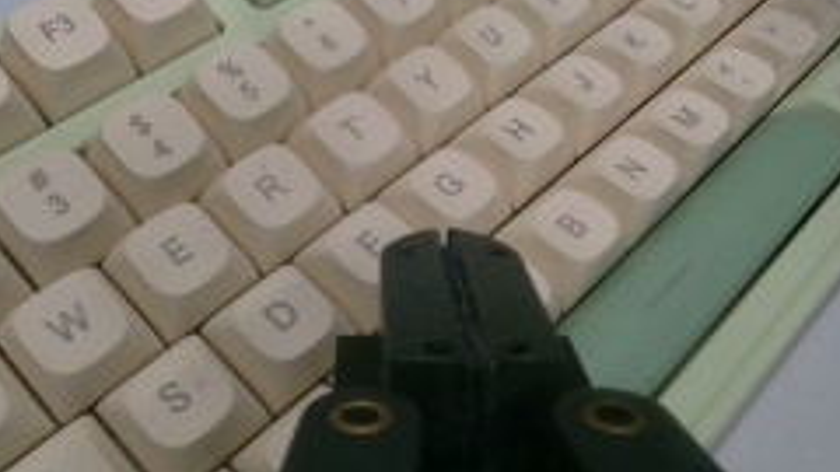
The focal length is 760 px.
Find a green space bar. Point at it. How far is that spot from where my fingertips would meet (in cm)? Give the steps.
Where the fingertips would meet: at (429, 302), depth ≈ 11.4 cm
Green space bar: at (638, 323), depth ≈ 12.0 cm
Forward = object depth − fingertip depth = 12.0 − 11.4 = 0.6 cm
Right of the fingertips ≈ 3.4 cm
Down from the fingertips ≈ 0.4 cm
Distance = √(forward² + right² + down²) = √(0.6² + 3.4² + 0.4²) = 3.5 cm
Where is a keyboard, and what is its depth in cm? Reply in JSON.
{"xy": [593, 47], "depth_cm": 15.4}
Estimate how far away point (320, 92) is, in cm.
13.8
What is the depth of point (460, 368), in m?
0.07
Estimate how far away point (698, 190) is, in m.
0.14
